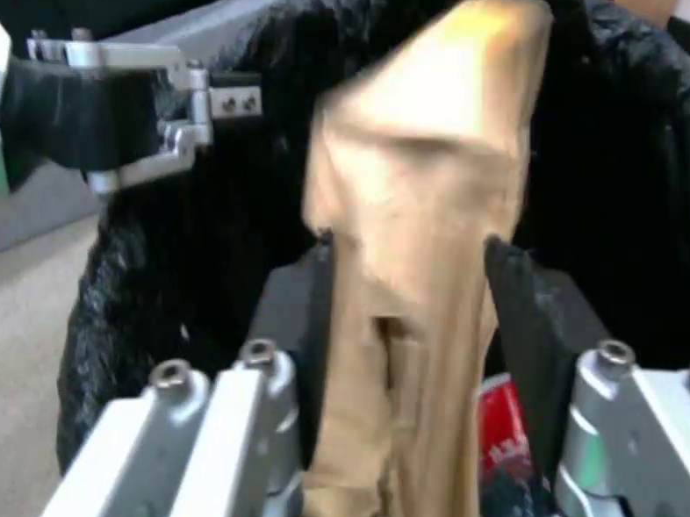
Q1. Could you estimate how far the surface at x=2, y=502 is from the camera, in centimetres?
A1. 49.3 centimetres.

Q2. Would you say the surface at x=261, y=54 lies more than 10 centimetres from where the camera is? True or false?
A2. True.

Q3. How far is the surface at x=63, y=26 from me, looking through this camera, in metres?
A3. 0.616 metres.

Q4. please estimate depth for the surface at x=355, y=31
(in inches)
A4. 8.9 inches.

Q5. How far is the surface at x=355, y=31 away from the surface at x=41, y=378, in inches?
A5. 22.4 inches.

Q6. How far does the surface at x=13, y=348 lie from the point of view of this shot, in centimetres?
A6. 60.9 centimetres.

